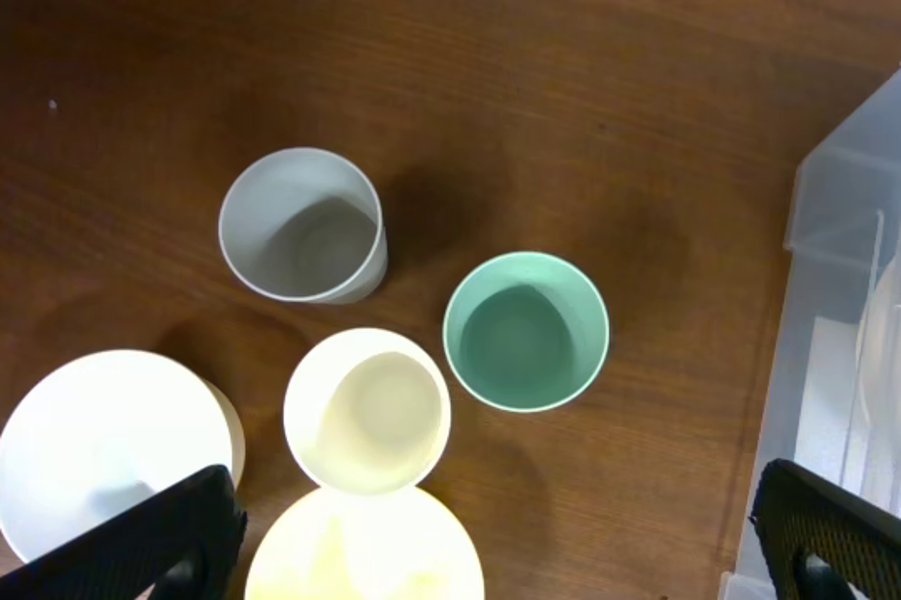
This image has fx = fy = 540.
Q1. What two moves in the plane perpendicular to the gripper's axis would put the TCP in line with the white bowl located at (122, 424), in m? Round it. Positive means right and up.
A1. [-0.23, -0.13]

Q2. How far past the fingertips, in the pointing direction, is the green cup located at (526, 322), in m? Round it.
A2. 0.23

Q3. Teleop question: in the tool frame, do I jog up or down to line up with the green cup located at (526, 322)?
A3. down

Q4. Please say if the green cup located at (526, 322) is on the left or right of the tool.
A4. right

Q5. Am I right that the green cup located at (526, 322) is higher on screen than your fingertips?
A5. yes

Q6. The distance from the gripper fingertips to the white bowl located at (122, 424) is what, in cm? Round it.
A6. 32

